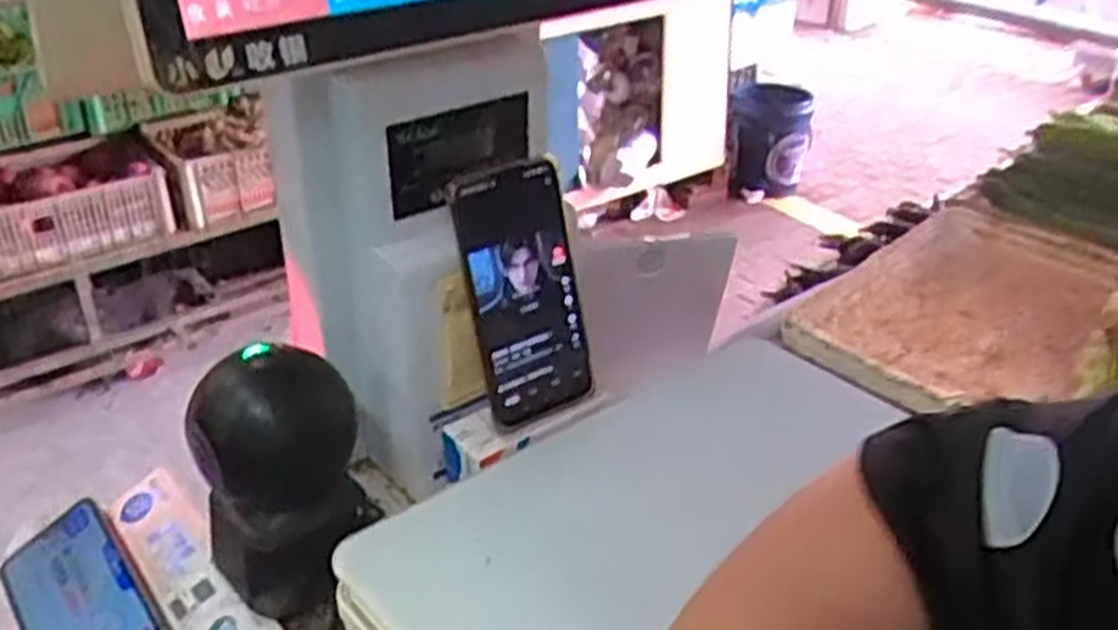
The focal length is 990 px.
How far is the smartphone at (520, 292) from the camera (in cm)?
62.0
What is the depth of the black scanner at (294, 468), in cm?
59.8
